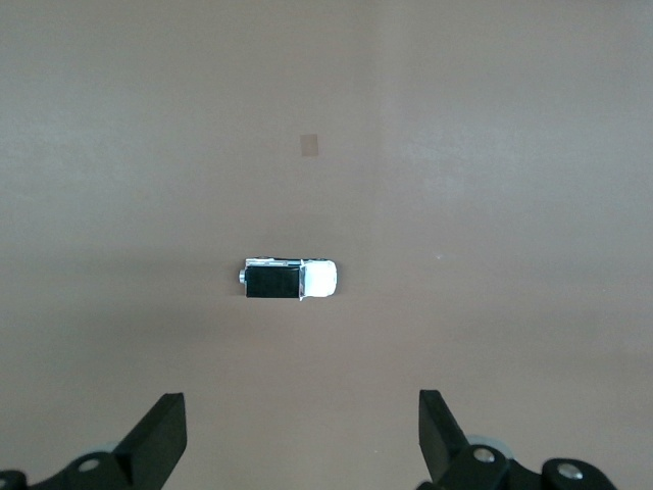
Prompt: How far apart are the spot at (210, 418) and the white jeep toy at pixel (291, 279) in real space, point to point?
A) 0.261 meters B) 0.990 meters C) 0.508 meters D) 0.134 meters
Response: A

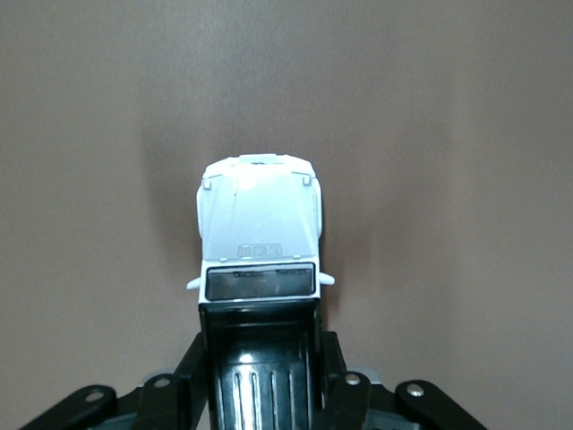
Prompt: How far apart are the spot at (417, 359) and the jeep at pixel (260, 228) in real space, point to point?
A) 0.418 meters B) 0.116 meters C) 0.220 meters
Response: B

